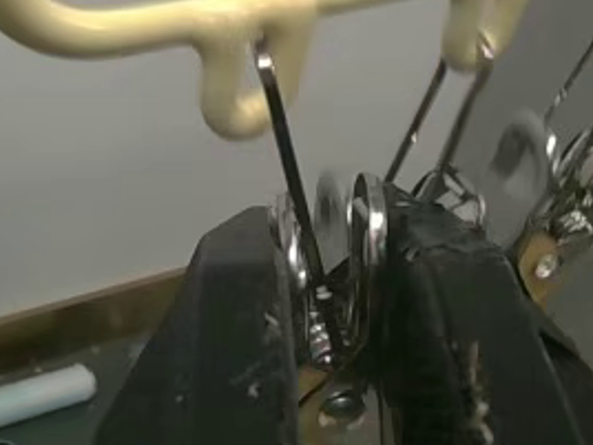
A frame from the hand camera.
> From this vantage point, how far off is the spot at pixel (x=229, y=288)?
The depth is 8.1 cm.
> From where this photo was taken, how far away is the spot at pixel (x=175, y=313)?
Somewhere near 7.9 cm.
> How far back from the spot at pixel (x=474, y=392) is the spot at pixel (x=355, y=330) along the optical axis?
by 2.4 cm
